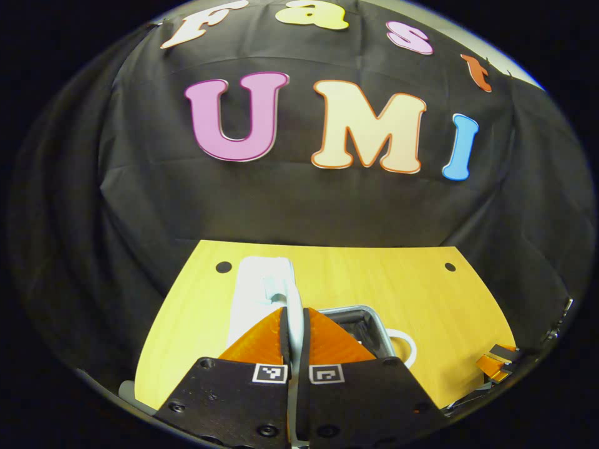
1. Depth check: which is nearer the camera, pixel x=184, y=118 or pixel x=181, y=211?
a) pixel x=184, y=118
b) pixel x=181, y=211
a
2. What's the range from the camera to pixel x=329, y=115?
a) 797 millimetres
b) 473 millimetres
b
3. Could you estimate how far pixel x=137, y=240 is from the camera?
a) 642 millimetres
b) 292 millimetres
a
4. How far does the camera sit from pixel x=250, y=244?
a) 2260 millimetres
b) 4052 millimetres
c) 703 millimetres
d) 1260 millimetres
c
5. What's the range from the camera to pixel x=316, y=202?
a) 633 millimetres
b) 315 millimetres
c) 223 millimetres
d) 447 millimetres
a
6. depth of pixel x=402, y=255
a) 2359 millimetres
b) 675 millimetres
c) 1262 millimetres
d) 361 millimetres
b
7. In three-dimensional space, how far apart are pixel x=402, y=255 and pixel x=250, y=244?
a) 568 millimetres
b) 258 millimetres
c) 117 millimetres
a
